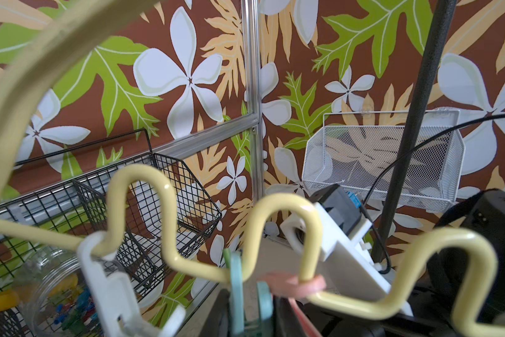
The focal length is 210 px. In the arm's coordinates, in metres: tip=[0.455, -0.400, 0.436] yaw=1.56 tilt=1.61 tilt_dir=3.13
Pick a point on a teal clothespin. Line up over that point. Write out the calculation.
Teal clothespin: at (236, 290)
Going straight down, the gripper lands at: (253, 301)
Gap right in the image ~ -0.005 m
Gap up in the image ~ -0.011 m, ignoring height (the point only appears above the landing spot because of the viewpoint)
Image right, in the arm's axes = (cos(yaw), sin(yaw)) = (cos(1.56), sin(1.56)) = (0.011, 1.000)
Image up, in the arm's axes = (-sin(yaw), cos(yaw)) = (-1.000, 0.011)
Move = gap right * image right + gap up * image up = -0.005 * (0.011, 1.000) + (-0.011) * (-1.000, 0.011) = (0.011, -0.005) m
New position = tip + move = (0.455, -0.400) + (0.011, -0.005) = (0.466, -0.405) m
Distance to move = sqrt(0.011**2 + (-0.005)**2) = 0.012 m
Already lined up (within 0.02 m)? 0.012 < 0.02, so yes
